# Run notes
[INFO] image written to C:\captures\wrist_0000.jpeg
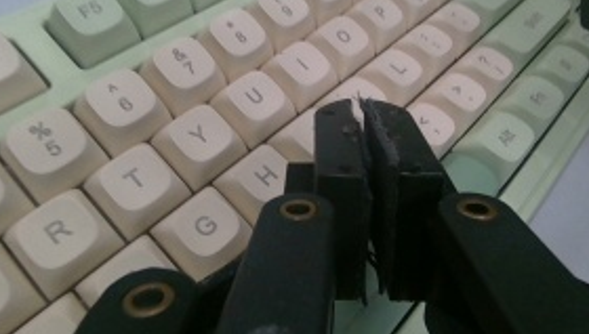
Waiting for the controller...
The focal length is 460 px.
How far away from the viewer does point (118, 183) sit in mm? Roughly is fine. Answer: 105 mm
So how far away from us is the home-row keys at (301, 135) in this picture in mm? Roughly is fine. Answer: 121 mm
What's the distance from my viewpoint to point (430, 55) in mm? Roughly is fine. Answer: 143 mm
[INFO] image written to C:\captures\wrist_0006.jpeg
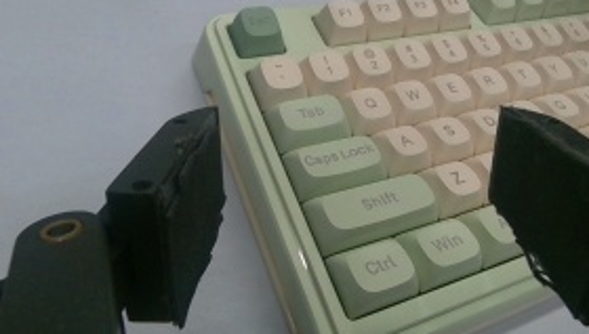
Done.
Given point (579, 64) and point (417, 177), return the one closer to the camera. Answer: point (417, 177)
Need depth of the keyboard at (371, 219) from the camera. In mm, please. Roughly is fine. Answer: 135 mm
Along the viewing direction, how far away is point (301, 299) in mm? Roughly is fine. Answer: 131 mm
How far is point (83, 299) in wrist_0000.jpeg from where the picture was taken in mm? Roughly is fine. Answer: 96 mm
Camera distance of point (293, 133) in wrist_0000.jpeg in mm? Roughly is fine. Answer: 121 mm
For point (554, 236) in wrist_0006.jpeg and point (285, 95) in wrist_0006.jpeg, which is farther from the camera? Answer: point (285, 95) in wrist_0006.jpeg
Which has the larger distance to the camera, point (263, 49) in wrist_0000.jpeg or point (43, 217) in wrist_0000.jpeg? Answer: point (263, 49) in wrist_0000.jpeg
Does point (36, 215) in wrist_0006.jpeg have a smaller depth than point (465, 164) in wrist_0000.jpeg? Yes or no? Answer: no
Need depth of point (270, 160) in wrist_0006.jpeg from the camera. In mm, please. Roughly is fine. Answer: 149 mm
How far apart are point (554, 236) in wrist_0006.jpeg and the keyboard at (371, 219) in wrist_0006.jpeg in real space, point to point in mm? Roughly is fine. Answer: 60 mm
